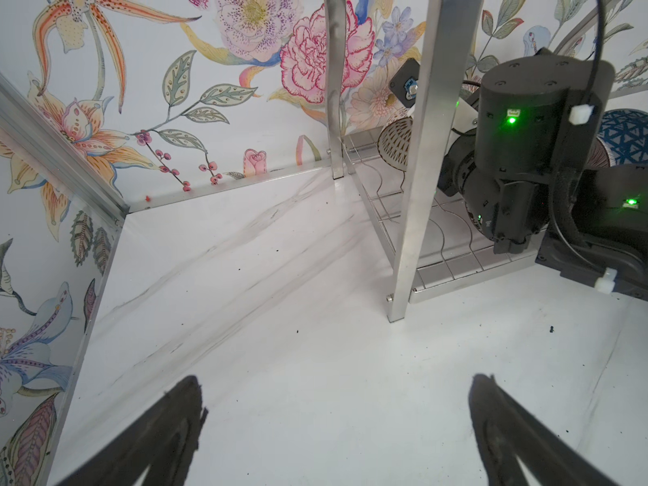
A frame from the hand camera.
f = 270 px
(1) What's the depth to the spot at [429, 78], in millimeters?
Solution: 124 mm
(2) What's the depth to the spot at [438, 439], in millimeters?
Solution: 276 mm
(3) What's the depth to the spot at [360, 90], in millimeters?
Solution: 484 mm
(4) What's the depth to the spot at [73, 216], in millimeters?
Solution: 473 mm
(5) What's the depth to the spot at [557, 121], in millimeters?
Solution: 161 mm
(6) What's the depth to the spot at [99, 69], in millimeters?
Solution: 390 mm
